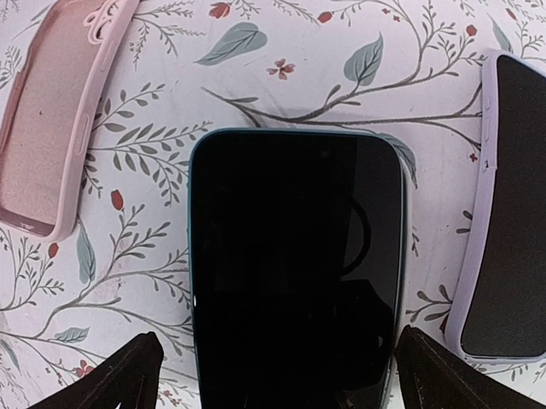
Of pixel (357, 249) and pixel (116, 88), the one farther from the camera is pixel (116, 88).
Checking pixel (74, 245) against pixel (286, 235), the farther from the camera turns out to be pixel (74, 245).
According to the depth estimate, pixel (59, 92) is 122 mm from the camera.
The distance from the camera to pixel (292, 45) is 119 mm.
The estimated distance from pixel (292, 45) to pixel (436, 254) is 111 mm.
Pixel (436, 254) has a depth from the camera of 108 mm.
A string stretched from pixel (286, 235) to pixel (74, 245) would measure 103 mm.
